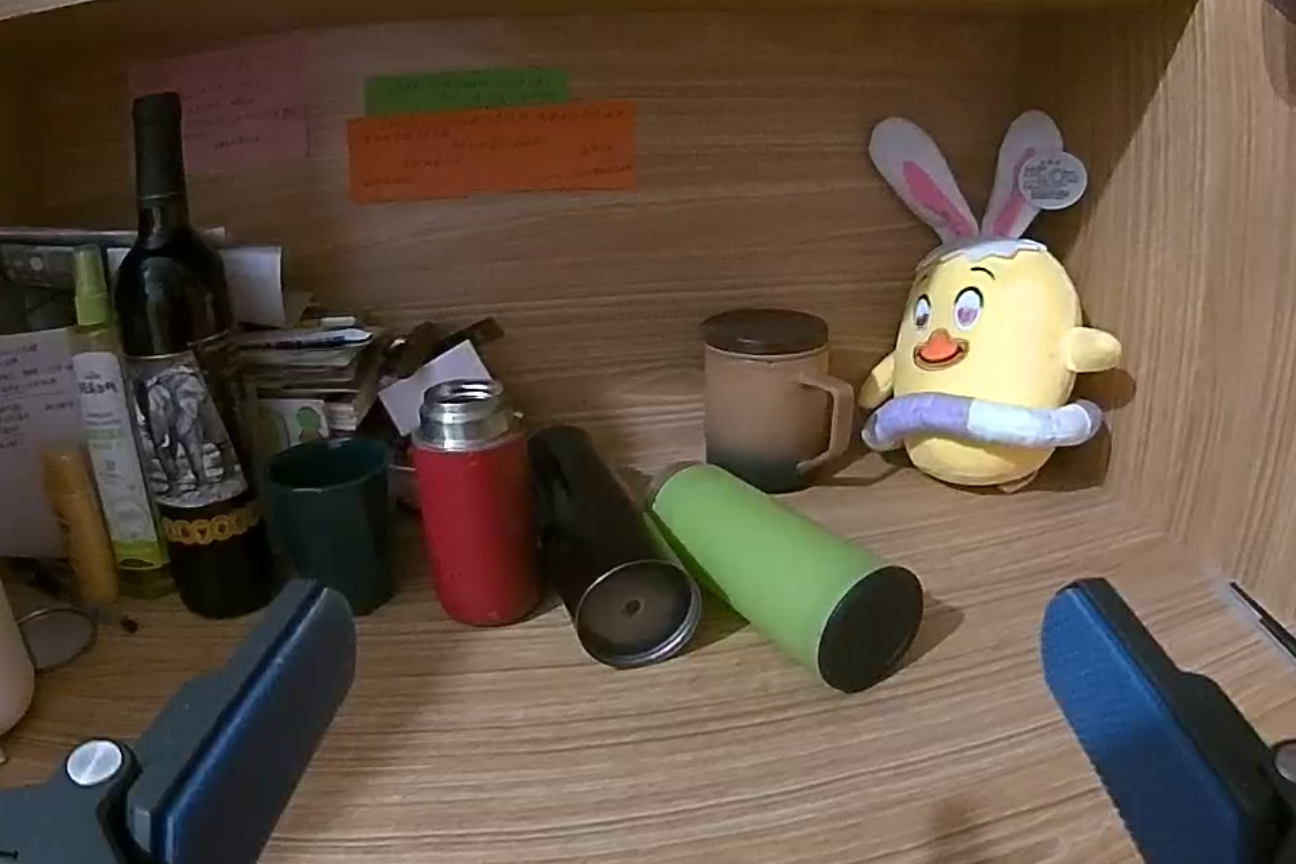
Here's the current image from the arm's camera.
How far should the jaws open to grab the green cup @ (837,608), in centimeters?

5.8 cm.

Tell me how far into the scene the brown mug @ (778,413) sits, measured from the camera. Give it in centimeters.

55.7 cm.

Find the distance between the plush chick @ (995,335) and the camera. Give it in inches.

20.7 in.

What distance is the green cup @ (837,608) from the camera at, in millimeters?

347 mm.

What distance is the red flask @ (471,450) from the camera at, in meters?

0.393 m.

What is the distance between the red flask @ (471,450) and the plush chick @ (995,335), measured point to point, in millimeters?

342 mm.

